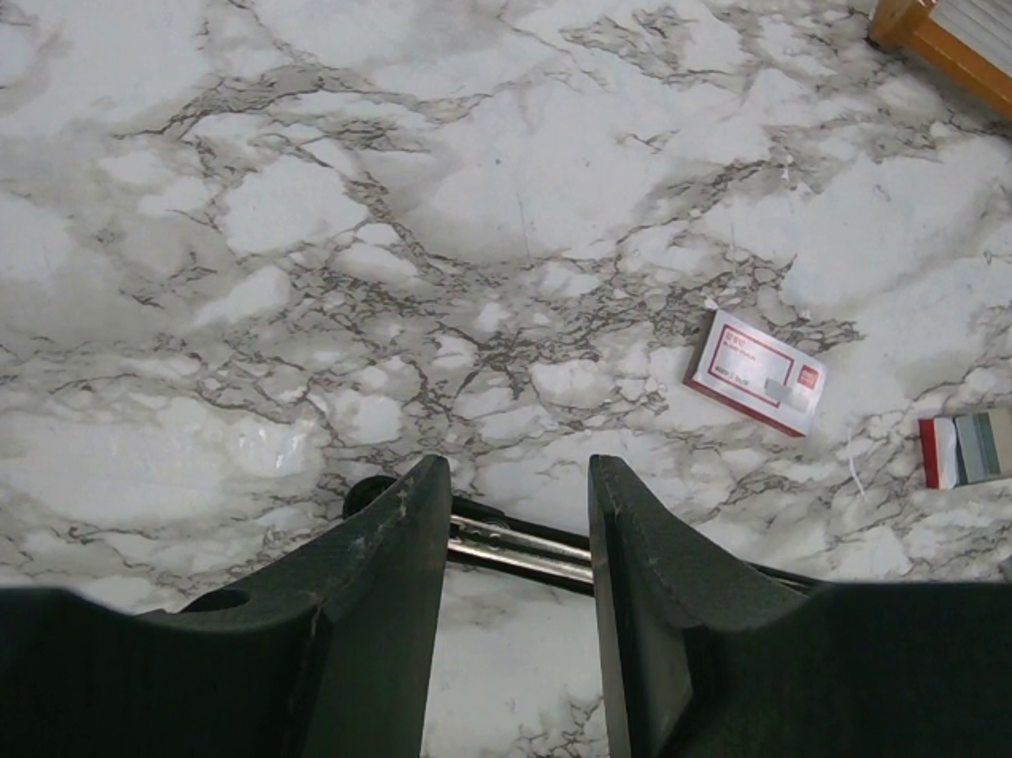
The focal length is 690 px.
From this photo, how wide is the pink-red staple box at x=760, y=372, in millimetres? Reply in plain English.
Around 41 mm, I'd say.
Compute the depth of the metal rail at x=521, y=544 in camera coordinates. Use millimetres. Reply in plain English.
Roughly 281 mm from the viewpoint.
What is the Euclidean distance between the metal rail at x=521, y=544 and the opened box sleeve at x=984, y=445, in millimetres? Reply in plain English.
268 mm or so.
